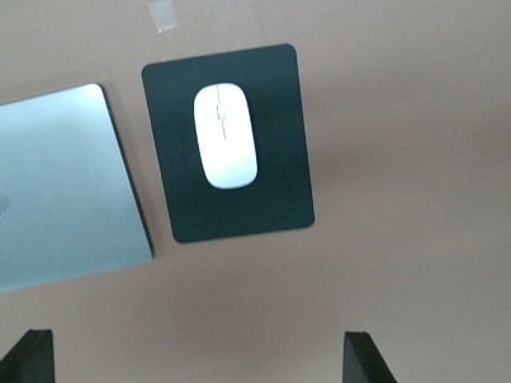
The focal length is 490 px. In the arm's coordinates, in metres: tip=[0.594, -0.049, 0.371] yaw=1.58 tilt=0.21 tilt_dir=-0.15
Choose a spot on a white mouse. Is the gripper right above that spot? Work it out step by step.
White mouse: at (225, 140)
Where the gripper would land: (232, 115)
Gap right in the picture ≈ -0.007 m
Gap up in the picture ≈ -0.026 m
Picture right, in the arm's axes = (cos(yaw), sin(yaw)) = (cos(1.58), sin(1.58)) = (-0.009, 1.000)
Picture up, in the arm's axes = (-sin(yaw), cos(yaw)) = (-1.000, -0.009)
Move = gap right × picture right + gap up × picture up = -0.007 × (-0.009, 1.000) + (-0.026) × (-1.000, -0.009) = (0.026, -0.007) m
New position = tip + move = (0.594, -0.049) + (0.026, -0.007) = (0.620, -0.056) m
Distance to move = √(0.026² + (-0.007)²) = 0.027 m
Lined up (within 0.02 m)? 0.027 ≥ 0.02, so no
